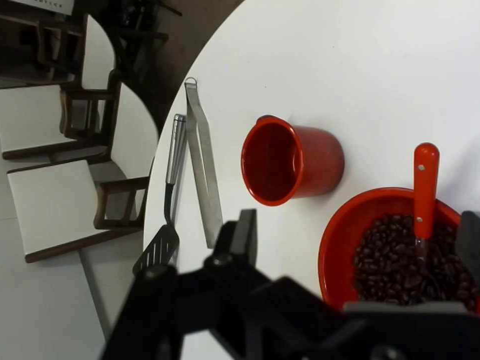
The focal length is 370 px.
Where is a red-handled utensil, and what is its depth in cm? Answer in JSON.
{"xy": [427, 154], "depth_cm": 27.4}
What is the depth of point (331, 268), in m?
0.388
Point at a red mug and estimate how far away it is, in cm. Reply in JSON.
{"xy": [274, 154], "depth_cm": 44.3}
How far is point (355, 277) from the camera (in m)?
0.397
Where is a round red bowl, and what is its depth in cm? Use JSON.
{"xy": [387, 200], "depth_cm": 35.7}
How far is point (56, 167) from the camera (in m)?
1.684
